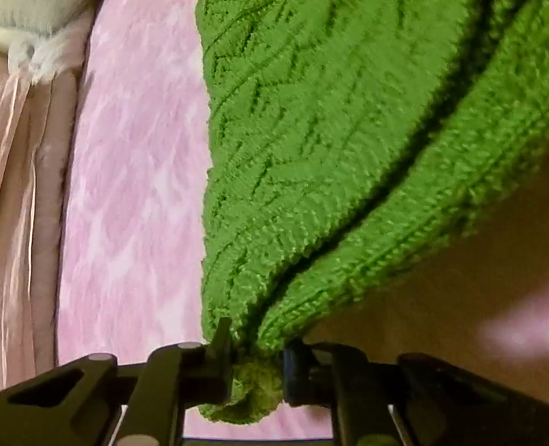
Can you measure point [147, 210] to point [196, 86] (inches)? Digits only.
5.8
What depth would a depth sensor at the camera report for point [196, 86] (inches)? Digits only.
16.8
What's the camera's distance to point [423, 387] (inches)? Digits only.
3.0
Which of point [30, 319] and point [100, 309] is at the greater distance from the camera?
point [30, 319]
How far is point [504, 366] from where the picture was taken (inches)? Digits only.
6.1
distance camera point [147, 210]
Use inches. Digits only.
17.4
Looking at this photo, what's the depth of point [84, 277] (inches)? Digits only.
21.5
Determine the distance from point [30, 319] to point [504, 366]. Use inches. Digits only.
25.6
